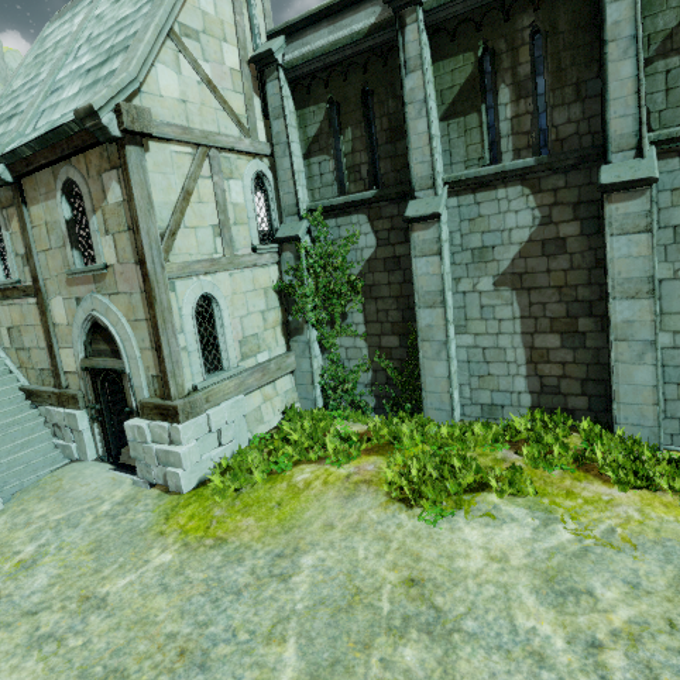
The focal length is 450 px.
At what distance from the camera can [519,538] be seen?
6.51m

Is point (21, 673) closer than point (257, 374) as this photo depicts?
Yes

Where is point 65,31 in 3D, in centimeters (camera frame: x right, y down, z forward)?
(-815, -916, 1260)

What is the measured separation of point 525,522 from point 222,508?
17.1 feet

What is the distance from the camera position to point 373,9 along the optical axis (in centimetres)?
982

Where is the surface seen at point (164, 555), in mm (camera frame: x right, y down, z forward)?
(-2896, 3511, 7509)

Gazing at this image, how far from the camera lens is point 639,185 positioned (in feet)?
25.6

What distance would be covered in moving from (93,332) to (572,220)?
34.6 ft

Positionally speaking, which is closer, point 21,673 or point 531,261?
point 21,673

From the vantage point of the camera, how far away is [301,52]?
10839 mm

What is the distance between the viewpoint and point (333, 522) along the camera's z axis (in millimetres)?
7708

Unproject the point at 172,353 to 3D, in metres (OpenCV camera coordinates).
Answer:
(-3.41, 0.25, 9.09)

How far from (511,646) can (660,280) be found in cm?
677

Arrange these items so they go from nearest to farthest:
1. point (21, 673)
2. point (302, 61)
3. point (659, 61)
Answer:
point (21, 673) → point (659, 61) → point (302, 61)

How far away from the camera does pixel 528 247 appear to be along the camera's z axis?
370 inches

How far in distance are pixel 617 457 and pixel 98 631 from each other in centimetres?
796

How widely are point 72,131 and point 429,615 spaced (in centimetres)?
1019

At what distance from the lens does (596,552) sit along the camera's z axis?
604 centimetres

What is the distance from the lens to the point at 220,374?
1017 cm

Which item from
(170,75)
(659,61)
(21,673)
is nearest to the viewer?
(21,673)

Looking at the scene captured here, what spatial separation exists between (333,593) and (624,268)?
722 cm

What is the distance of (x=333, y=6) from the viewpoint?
10.2m

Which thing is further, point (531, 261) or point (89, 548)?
point (531, 261)
